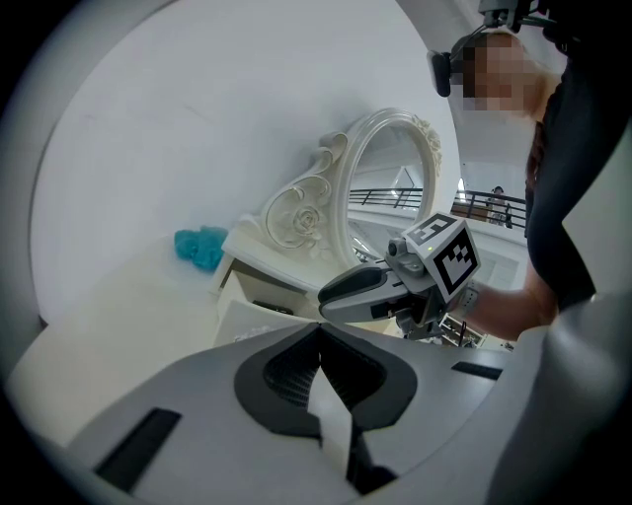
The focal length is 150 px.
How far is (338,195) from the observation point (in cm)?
35.0

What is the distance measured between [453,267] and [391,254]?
0.082 m

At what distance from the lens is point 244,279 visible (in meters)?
0.207

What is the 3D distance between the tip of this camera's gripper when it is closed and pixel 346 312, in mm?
64

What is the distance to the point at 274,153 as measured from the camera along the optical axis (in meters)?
0.305

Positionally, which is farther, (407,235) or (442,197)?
(442,197)

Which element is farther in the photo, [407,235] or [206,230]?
[206,230]

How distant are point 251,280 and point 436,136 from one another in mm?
851

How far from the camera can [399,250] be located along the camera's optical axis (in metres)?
0.177

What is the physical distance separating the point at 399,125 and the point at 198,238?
2.238 ft

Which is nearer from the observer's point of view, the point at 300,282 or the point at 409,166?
the point at 300,282

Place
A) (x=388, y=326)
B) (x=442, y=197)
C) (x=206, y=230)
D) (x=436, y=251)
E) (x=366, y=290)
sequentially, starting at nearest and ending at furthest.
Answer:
(x=436, y=251) < (x=366, y=290) < (x=206, y=230) < (x=388, y=326) < (x=442, y=197)

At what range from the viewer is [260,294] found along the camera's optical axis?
227mm

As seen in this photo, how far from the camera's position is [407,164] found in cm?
53.5

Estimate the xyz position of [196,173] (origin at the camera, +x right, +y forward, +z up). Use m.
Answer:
(-0.255, 0.241, 0.164)

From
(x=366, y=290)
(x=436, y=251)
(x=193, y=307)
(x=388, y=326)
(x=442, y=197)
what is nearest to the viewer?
(x=436, y=251)

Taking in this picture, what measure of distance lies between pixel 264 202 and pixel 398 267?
0.997 feet

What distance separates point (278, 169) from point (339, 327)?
0.350 m

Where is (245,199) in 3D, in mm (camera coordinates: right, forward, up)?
(-162, 307, 115)

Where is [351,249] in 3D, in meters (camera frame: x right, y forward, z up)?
(0.095, 0.416, 0.005)

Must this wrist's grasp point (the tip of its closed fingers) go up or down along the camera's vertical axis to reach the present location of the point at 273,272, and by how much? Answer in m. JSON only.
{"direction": "up", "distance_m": 0.023}

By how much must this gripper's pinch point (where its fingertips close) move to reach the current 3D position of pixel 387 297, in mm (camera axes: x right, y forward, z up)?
(67, 37, 3)

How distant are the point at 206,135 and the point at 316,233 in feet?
1.112

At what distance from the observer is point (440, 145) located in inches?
18.61

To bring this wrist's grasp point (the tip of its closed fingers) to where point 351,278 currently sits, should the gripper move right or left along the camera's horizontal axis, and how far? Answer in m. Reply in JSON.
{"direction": "right", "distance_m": 0.039}

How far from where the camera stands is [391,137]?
0.436 metres

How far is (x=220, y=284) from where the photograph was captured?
203 mm
